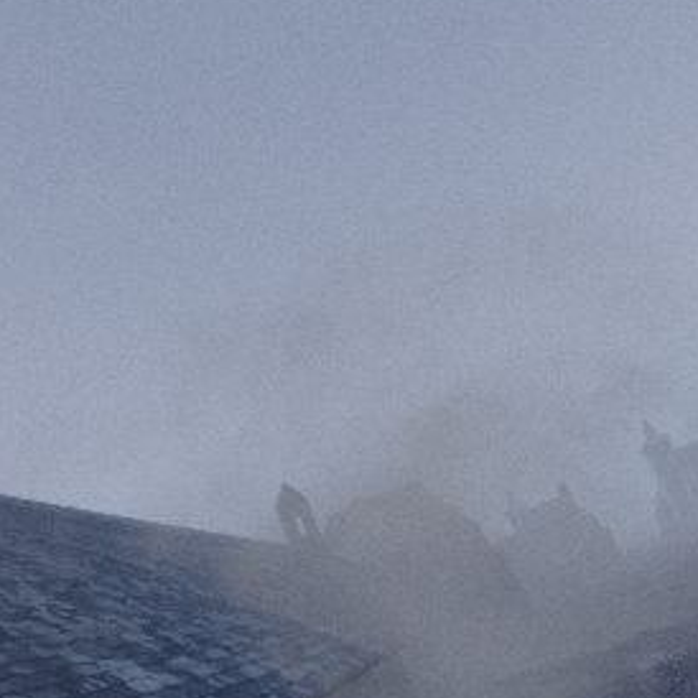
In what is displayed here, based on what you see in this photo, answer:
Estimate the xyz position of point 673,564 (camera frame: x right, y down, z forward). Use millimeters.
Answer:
(25237, 17220, 62926)

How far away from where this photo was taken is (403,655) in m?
18.7

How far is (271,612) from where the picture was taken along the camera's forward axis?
1497 cm

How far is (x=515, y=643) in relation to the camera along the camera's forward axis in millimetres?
43830

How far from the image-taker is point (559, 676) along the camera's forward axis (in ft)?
66.1

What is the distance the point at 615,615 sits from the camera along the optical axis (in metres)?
38.2

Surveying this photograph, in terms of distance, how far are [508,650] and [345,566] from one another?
9.70 meters

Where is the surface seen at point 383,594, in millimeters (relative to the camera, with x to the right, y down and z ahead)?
(1354, 9900, 31168)

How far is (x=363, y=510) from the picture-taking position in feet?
174

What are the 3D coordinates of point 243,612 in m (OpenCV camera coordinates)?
(-1.88, 4.71, 13.69)

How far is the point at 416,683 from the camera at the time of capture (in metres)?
18.6

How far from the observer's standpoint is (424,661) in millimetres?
21659

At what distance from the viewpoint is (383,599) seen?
28.6m
